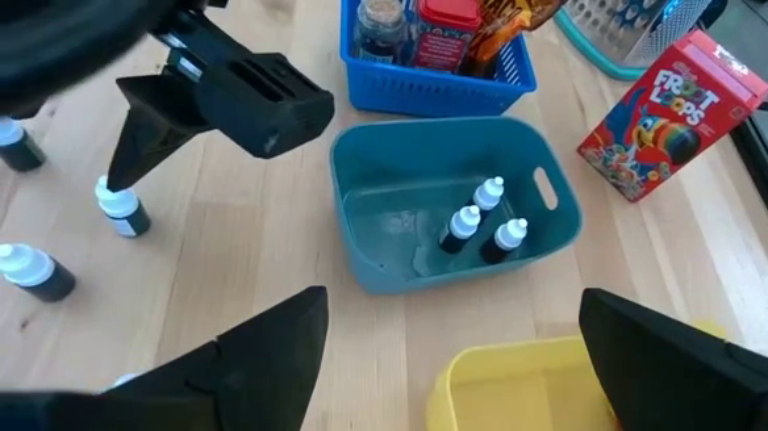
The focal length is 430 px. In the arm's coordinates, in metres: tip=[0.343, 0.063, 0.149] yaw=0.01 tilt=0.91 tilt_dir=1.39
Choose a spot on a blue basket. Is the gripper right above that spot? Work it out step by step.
Blue basket: pixel (396, 90)
Spot straight below the gripper: (371, 404)
Offset right in the image ≈ 0.001 m
Offset up in the image ≈ 0.218 m
Image right, in the arm's axes = (cos(yaw), sin(yaw)) = (cos(0.01), sin(0.01)) = (1.000, 0.010)
Image up, in the arm's axes = (-sin(yaw), cos(yaw)) = (-0.010, 1.000)
Move = offset right × image right + offset up × image up = 0.001 × (1.000, 0.010) + 0.218 × (-0.010, 1.000) = (-0.001, 0.218) m
New position = tip + move = (0.343, 0.063) + (-0.001, 0.218) = (0.342, 0.281) m
Distance to move = √((-0.001)² + 0.218²) = 0.218 m
Lined up (within 0.02 m)? 0.218 ≥ 0.02, so no
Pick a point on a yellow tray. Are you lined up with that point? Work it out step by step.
Yellow tray: pixel (518, 413)
Spot straight below the gripper: (371, 404)
Offset right in the image ≈ 0.093 m
Offset up in the image ≈ -0.002 m
Image right, in the arm's axes = (cos(yaw), sin(yaw)) = (cos(0.01), sin(0.01)) = (1.000, 0.010)
Image up, in the arm's axes = (-sin(yaw), cos(yaw)) = (-0.010, 1.000)
Move = offset right × image right + offset up × image up = 0.093 × (1.000, 0.010) + (-0.002) × (-0.010, 1.000) = (0.093, -0.001) m
New position = tip + move = (0.343, 0.063) + (0.093, -0.001) = (0.436, 0.062) m
Distance to move = √(0.093² + (-0.001)²) = 0.093 m
Lined up (within 0.02 m)? 0.093 ≥ 0.02, so no
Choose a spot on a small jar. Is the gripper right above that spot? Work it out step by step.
Small jar: pixel (382, 28)
Spot straight below the gripper: (371, 404)
Offset right in the image ≈ -0.014 m, ignoring height (the point only appears right of the landing spot because of the viewpoint)
Offset up in the image ≈ 0.259 m
Image right, in the arm's axes = (cos(yaw), sin(yaw)) = (cos(0.01), sin(0.01)) = (1.000, 0.010)
Image up, in the arm's axes = (-sin(yaw), cos(yaw)) = (-0.010, 1.000)
Move = offset right × image right + offset up × image up = -0.014 × (1.000, 0.010) + 0.259 × (-0.010, 1.000) = (-0.017, 0.259) m
New position = tip + move = (0.343, 0.063) + (-0.017, 0.259) = (0.326, 0.322) m
Distance to move = √((-0.017)² + 0.259²) = 0.260 m
Lined up (within 0.02 m)? 0.260 ≥ 0.02, so no
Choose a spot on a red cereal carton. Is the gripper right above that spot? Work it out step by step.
Red cereal carton: pixel (697, 92)
Spot straight below the gripper: (371, 404)
Offset right in the image ≈ 0.206 m
Offset up in the image ≈ 0.198 m
Image right, in the arm's axes = (cos(yaw), sin(yaw)) = (cos(0.01), sin(0.01)) = (1.000, 0.010)
Image up, in the arm's axes = (-sin(yaw), cos(yaw)) = (-0.010, 1.000)
Move = offset right × image right + offset up × image up = 0.206 × (1.000, 0.010) + 0.198 × (-0.010, 1.000) = (0.204, 0.200) m
New position = tip + move = (0.343, 0.063) + (0.204, 0.200) = (0.547, 0.263) m
Distance to move = √(0.204² + 0.200²) = 0.286 m
Lined up (within 0.02 m)? 0.286 ≥ 0.02, so no
